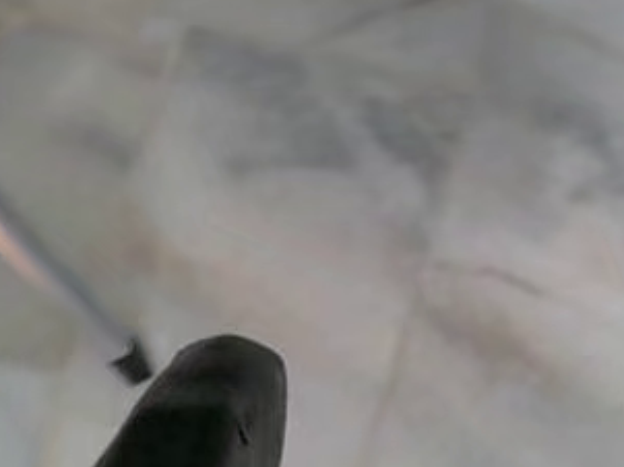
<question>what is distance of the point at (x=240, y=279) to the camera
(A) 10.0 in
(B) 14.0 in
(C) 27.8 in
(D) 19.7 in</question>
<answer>C</answer>
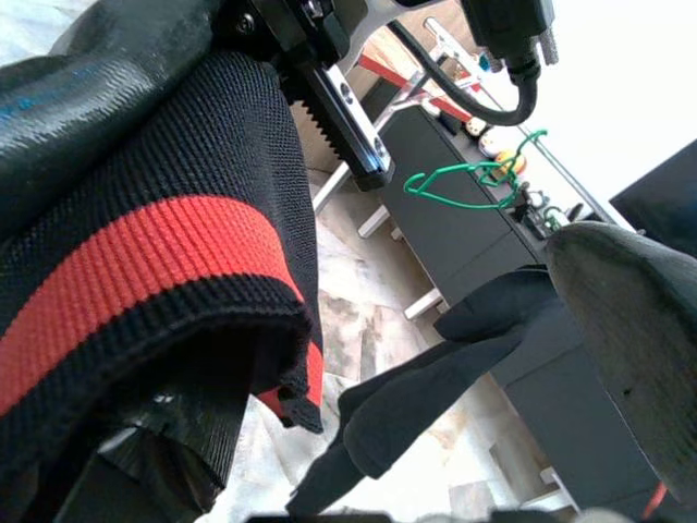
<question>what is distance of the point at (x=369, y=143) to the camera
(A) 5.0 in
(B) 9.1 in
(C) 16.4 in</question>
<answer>A</answer>
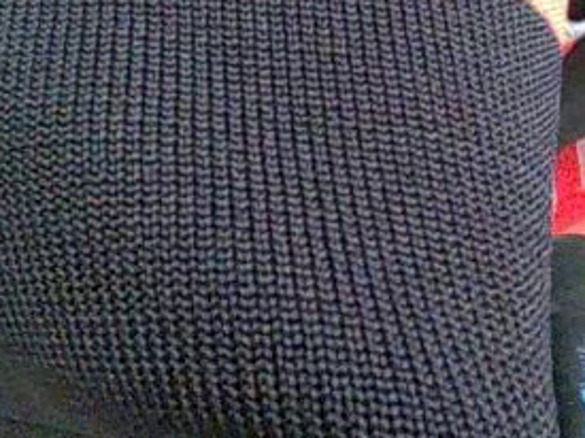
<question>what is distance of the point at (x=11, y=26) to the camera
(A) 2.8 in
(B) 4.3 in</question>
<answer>A</answer>
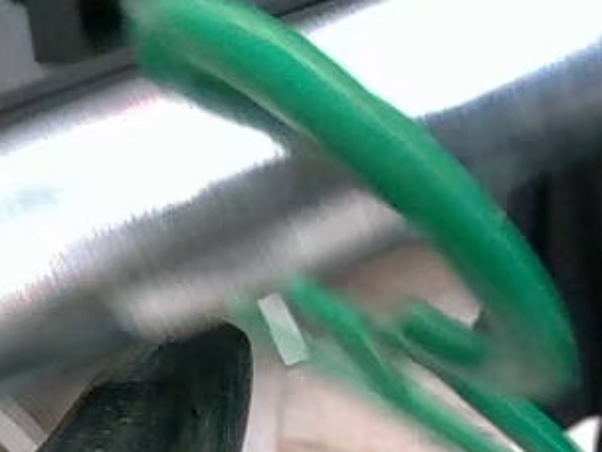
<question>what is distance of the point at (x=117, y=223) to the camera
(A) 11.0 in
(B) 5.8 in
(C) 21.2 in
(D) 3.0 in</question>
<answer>D</answer>
